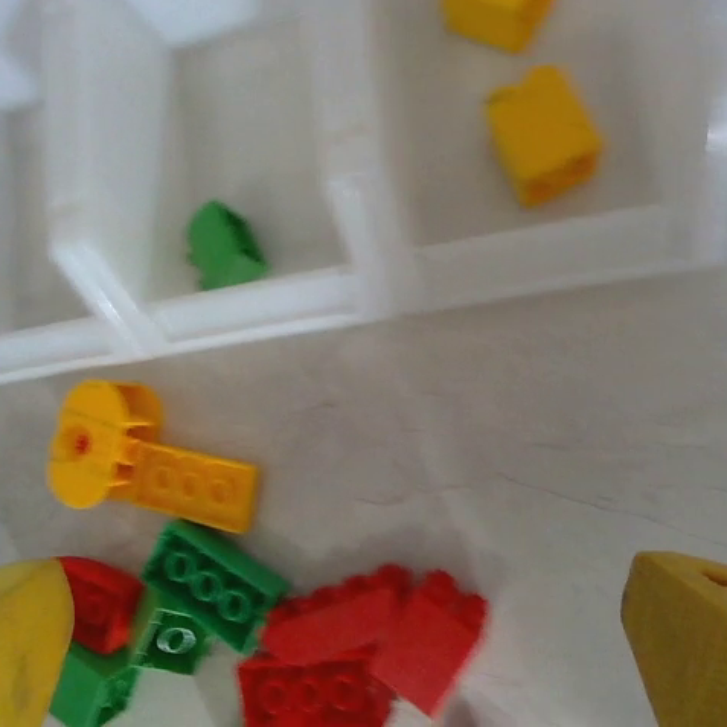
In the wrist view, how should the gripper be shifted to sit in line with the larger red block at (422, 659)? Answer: 3.1 centimetres right, 13.0 centimetres down
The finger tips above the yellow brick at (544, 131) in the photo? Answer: no
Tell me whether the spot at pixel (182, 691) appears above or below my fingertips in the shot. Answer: below
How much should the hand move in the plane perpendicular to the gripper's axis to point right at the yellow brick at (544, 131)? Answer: 7.8 centimetres right, 5.1 centimetres up
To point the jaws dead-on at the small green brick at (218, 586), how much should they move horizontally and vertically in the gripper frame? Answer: 5.5 centimetres left, 13.6 centimetres down
